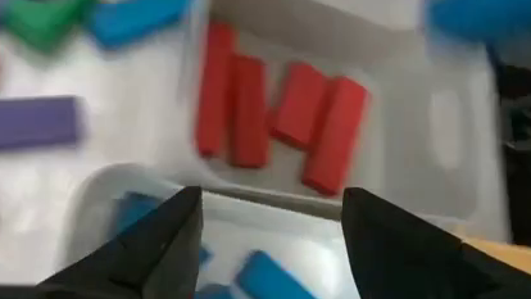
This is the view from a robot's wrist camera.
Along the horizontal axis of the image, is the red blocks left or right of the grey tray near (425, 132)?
left
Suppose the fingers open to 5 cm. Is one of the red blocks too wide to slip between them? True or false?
false
